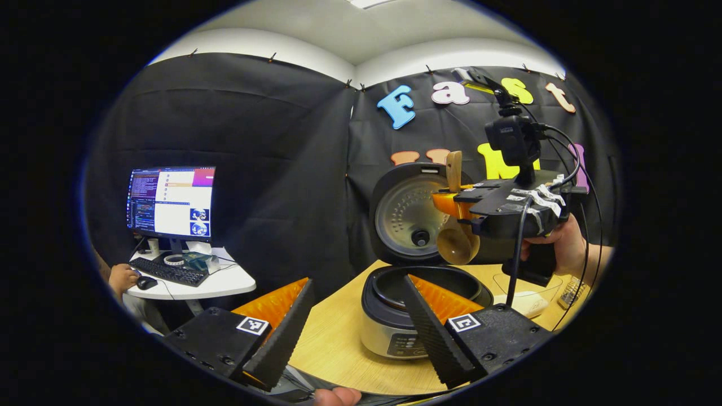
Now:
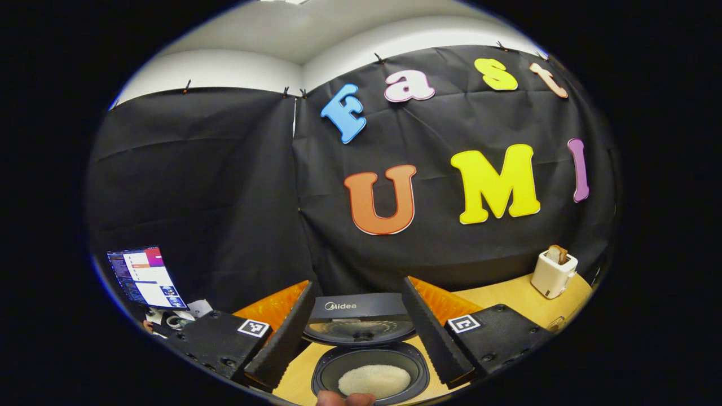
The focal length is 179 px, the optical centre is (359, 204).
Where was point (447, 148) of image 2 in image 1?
[475, 140]
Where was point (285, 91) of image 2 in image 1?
[348, 83]
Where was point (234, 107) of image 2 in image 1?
[307, 84]
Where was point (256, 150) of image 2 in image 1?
[320, 121]
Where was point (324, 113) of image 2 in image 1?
[380, 104]
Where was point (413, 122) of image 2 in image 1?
[452, 119]
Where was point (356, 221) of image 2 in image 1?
hidden
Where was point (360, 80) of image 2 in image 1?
[413, 84]
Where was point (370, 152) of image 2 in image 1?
[415, 137]
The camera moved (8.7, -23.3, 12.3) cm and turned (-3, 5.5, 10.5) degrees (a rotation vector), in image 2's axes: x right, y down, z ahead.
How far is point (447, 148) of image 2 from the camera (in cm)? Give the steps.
Same point in image 1: (475, 140)
Lens distortion: too large to triangulate
Depth ≈ 54.7 cm
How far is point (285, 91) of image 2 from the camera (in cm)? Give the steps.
Same point in image 1: (348, 83)
Lens distortion: too large to triangulate
Depth ≈ 80.6 cm
